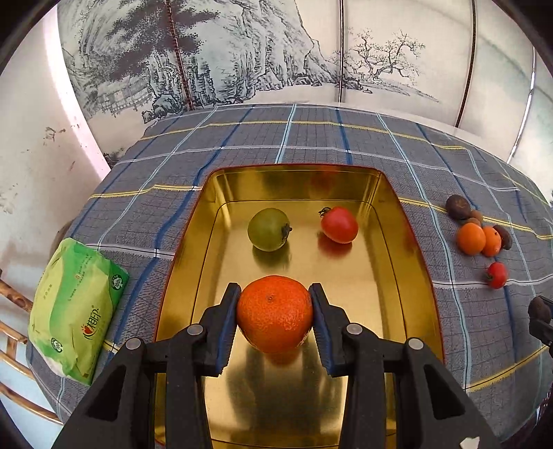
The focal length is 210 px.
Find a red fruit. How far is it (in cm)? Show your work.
Position in the image: (338, 223)
Edge pixels: (337, 206), (340, 243)
Size in pixels = sqrt((340 - 337)**2 + (243 - 206)**2) = 37 px
Physical size ~ 3.3 cm
Distance = focal length * physical size / size in pixels = 210 * 3.3 / 37 = 18.7 cm
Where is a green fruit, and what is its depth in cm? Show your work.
Position in the image: (269, 228)
Edge pixels: (253, 245), (284, 214)
Size in pixels = sqrt((284 - 253)**2 + (245 - 214)**2) = 44 px
Physical size ~ 3.7 cm
Distance = focal length * physical size / size in pixels = 210 * 3.7 / 44 = 17.7 cm
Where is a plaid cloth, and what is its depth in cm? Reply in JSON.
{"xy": [137, 214], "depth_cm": 24.1}
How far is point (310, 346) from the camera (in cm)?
14.2
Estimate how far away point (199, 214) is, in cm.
17.7
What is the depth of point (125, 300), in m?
0.163
